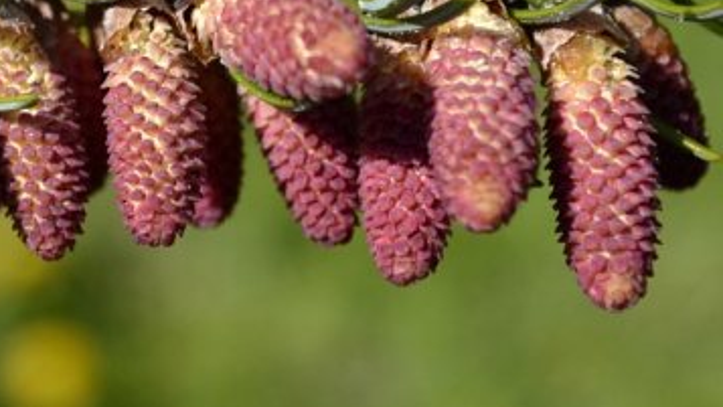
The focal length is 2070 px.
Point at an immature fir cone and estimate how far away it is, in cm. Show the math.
Pixel: (600, 160)
Opposite edges: (578, 19), (622, 308)
Apparent size = √((622 - 578)² + (308 - 19)²) = 292 px
Actual size ≈ 1.9 cm
Distance = focal length · actual size / apparent size = 2070 · 1.9 / 292 = 13.5 cm
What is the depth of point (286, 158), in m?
0.142
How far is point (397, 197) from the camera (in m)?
0.137
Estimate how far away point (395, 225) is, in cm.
13.7
